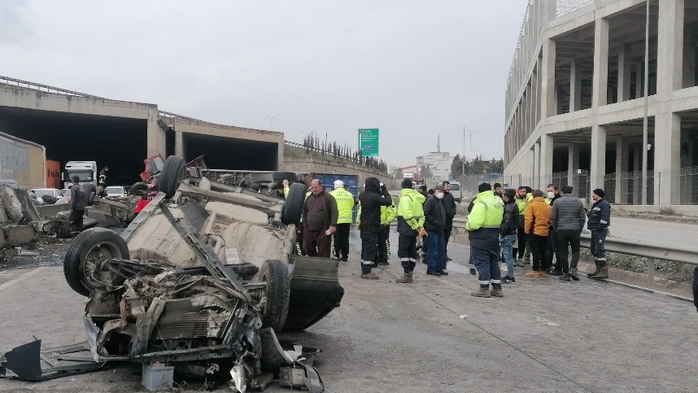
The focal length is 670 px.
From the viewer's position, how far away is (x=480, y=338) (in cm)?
761

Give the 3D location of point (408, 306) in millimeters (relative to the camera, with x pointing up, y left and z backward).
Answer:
(-1561, -833, -9625)

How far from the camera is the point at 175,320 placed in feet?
16.7

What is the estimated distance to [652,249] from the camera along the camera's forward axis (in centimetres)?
1218

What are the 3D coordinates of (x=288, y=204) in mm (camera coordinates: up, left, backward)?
(-94, 695, -7602)

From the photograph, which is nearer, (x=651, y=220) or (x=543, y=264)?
(x=543, y=264)

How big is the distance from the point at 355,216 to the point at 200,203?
52.7ft

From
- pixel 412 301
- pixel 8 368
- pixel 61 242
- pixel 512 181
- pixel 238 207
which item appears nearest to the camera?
pixel 8 368

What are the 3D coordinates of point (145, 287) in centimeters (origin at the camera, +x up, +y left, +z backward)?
(-74, 165, -530)

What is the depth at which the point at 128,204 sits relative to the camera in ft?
65.9

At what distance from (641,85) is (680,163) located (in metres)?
7.93

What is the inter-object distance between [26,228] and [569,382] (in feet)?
46.3

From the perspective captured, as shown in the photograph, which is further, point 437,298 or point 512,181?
point 512,181

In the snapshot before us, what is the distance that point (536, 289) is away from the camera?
11830 mm

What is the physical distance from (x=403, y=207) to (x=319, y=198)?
5.25 feet

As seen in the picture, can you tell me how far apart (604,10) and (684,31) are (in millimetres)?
4262

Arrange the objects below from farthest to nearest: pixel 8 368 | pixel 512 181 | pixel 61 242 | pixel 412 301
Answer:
pixel 512 181, pixel 61 242, pixel 412 301, pixel 8 368

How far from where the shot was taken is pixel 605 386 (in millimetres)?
5793

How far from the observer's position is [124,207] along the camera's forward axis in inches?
786

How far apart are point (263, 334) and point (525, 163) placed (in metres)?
50.7

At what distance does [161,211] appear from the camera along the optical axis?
7.04 meters

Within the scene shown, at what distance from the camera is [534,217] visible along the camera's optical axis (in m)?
13.5

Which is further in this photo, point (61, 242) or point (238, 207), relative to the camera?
point (61, 242)
